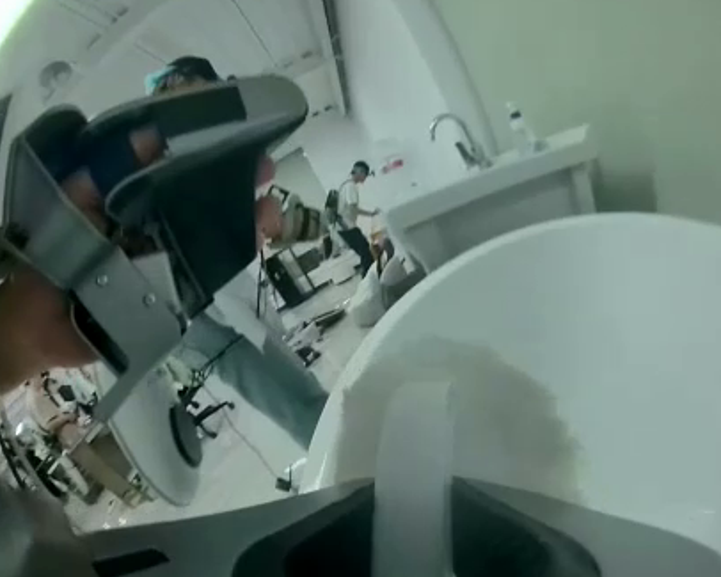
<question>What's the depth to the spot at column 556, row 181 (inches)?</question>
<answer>Around 20.6 inches.</answer>
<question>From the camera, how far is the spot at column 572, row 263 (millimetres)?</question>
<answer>Around 336 millimetres.</answer>
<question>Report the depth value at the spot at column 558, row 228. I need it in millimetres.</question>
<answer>Around 359 millimetres.</answer>
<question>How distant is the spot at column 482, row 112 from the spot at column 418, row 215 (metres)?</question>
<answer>Around 1.049 metres.</answer>
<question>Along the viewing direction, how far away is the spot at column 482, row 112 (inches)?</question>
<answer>Around 44.4 inches.</answer>
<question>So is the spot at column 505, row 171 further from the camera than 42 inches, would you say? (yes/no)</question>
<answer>No.</answer>
